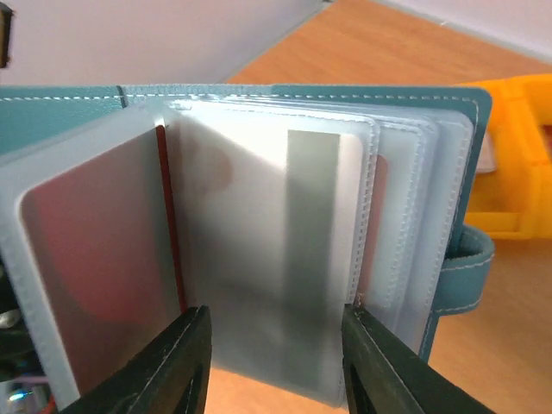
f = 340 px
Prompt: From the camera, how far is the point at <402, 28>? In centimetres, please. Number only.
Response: 58.8

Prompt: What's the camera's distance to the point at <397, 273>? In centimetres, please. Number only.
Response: 8.7

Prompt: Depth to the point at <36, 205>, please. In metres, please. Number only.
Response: 0.059

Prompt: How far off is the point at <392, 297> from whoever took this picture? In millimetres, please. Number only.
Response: 90

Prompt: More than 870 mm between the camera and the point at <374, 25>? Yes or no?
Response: no

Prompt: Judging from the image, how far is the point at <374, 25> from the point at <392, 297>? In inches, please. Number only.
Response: 25.3

